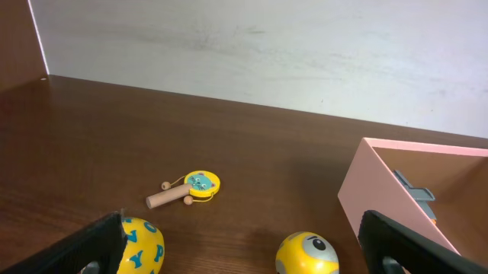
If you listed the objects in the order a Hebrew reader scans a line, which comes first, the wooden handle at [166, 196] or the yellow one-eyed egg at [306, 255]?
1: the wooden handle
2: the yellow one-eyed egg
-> 2
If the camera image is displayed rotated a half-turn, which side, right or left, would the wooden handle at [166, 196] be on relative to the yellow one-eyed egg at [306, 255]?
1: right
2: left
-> 1
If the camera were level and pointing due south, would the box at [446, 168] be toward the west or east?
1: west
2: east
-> 1
